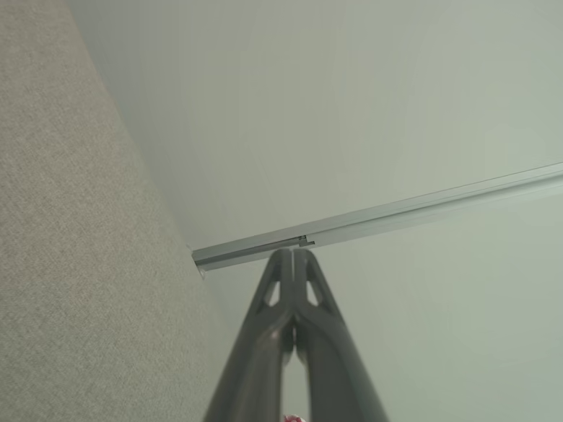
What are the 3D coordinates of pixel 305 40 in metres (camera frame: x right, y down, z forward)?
(0.035, -0.242, 0.506)

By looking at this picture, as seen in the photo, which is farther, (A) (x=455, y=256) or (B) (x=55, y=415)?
(A) (x=455, y=256)

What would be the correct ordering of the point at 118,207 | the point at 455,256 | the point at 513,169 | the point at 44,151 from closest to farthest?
the point at 44,151 → the point at 118,207 → the point at 513,169 → the point at 455,256

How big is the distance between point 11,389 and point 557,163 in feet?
2.489

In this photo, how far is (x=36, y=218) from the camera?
0.658 feet

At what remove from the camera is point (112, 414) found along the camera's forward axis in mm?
220

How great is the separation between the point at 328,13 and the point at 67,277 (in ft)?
1.507

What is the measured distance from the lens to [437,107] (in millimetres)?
545

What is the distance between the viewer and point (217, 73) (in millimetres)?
537

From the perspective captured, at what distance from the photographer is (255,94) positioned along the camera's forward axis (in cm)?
54.5

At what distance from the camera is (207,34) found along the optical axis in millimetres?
513

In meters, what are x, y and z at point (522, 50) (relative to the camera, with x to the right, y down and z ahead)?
(0.353, -0.237, 0.499)

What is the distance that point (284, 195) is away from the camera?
628mm

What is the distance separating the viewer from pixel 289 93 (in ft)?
1.776

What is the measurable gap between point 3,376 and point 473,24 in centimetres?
61.7

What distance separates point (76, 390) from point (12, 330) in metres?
0.052

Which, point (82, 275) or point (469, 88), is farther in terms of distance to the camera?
point (469, 88)

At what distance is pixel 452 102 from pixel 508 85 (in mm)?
88

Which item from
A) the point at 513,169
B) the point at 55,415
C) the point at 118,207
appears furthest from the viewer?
the point at 513,169

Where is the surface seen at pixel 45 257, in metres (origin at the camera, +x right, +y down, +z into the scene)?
(-0.129, 0.026, 0.200)

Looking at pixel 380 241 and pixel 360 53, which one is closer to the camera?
pixel 360 53

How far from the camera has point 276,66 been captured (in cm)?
52.5

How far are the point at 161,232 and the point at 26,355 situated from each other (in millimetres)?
195
